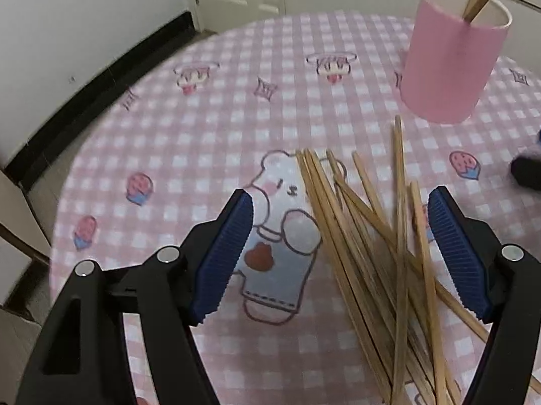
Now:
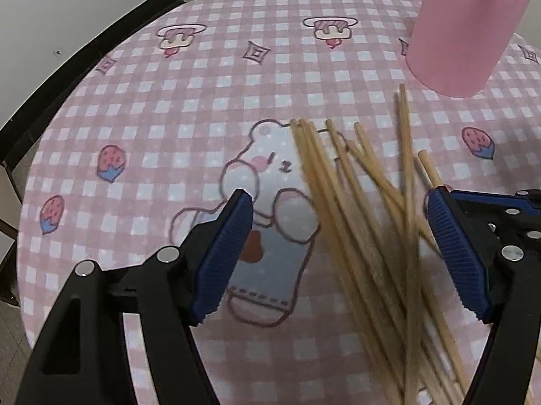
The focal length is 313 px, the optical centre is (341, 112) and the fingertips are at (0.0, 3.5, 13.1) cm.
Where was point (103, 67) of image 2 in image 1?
[126, 102]
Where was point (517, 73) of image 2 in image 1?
[506, 97]
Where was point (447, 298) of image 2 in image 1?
[431, 303]
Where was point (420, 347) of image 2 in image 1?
[407, 343]
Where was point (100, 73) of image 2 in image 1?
[125, 108]
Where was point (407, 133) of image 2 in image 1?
[400, 158]
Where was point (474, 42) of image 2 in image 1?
[459, 74]
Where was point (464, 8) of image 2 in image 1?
[447, 46]
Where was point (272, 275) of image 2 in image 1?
[281, 282]
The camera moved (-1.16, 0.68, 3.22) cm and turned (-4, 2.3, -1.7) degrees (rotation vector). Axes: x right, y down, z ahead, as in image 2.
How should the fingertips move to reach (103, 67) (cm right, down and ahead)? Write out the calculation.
Match in image 1: (126, 102)
Lens distortion: too large to triangulate
Depth ≈ 23.0 cm
Right of the camera ≈ -22.5 cm
Down from the camera ≈ -4.3 cm
Offset = (right, down, depth) - fingertips = (-22.5, -4.3, 23.0) - (0.0, 3.5, 13.1) = (-22.5, -7.8, 9.9) cm
Would closing now pinch that exact spot? no
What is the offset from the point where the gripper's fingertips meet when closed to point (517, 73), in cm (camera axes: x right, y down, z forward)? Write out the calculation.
Match in image 1: (506, 97)
Lens distortion: too large to triangulate
Depth ≈ 28.9 cm
Right of the camera ≈ 18.4 cm
Down from the camera ≈ -4.1 cm
Offset = (right, down, depth) - fingertips = (18.4, -4.1, 28.9) - (0.0, 3.5, 13.1) = (18.4, -7.6, 15.8) cm
Would closing now pinch that exact spot? no
